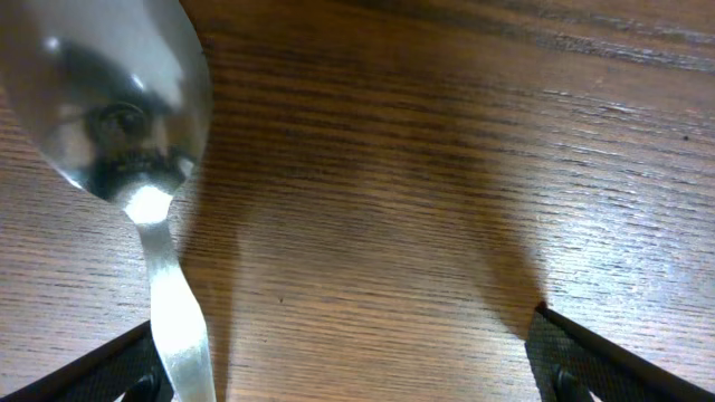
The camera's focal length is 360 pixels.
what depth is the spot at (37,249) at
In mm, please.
86
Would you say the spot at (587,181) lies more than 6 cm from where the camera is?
Yes.
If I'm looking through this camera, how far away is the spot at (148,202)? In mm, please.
74
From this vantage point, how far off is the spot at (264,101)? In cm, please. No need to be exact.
7
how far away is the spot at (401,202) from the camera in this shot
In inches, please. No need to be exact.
3
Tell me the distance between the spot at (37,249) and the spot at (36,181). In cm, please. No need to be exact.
2
